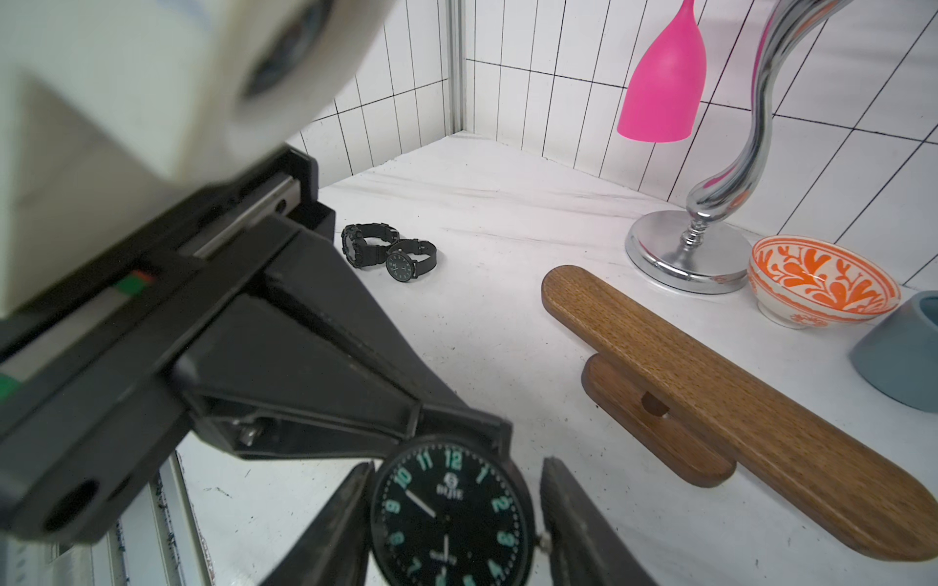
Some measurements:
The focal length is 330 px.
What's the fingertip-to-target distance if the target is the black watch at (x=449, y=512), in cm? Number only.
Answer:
2.4
